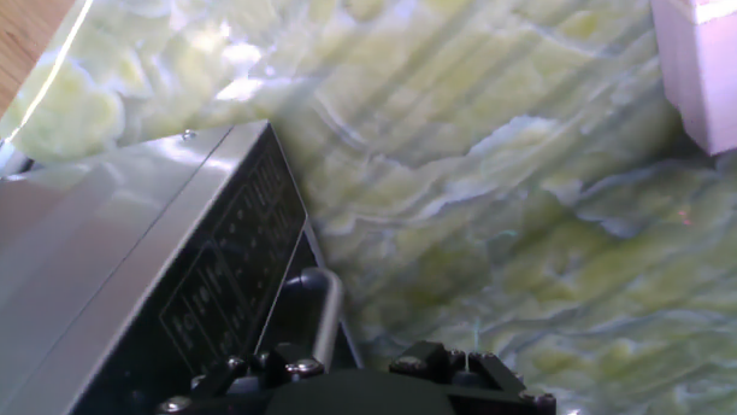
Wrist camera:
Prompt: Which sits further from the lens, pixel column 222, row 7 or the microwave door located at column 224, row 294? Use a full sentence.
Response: Between the microwave door located at column 224, row 294 and pixel column 222, row 7, the object deeper in the scene is pixel column 222, row 7.

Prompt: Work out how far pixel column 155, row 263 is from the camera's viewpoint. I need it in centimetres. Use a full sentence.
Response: The estimated depth of pixel column 155, row 263 from the camera is 23.1 cm.

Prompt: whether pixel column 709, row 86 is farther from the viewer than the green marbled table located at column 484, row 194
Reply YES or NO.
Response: NO

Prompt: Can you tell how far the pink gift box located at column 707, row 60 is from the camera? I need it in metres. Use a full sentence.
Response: Relative to the camera, the pink gift box located at column 707, row 60 sits at a depth of 0.262 m.

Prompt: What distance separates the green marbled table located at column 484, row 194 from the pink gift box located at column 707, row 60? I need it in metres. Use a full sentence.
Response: The estimated distance from the pink gift box located at column 707, row 60 to the green marbled table located at column 484, row 194 is 0.170 m.

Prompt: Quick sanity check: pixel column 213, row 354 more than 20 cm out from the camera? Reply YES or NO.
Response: YES

